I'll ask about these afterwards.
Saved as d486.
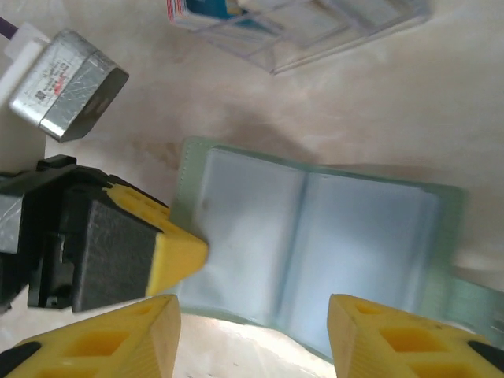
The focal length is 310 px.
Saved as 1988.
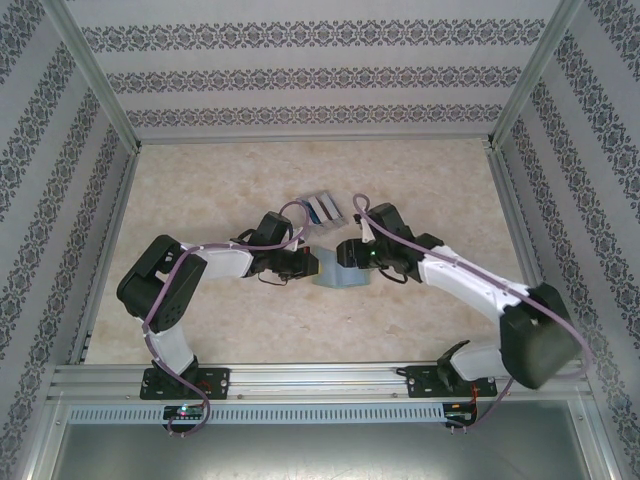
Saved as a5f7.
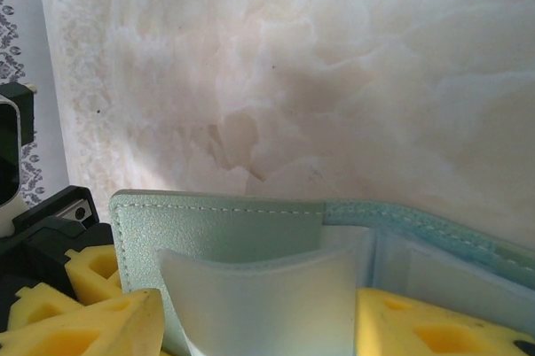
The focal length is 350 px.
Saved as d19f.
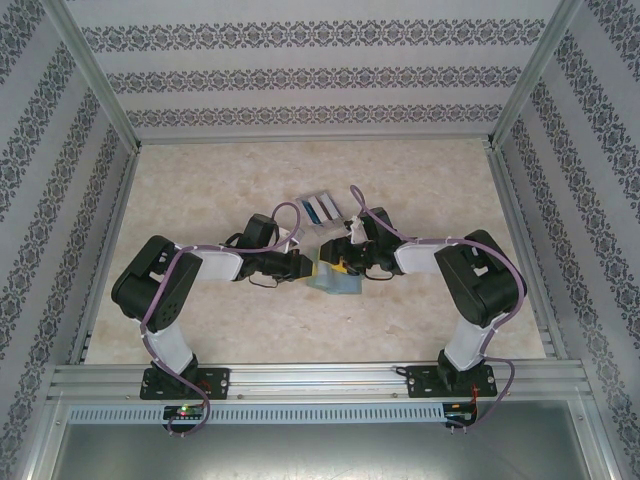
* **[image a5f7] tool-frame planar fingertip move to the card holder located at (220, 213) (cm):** left by 0.9, up by 2.5
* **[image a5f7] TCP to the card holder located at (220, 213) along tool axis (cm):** 0.6
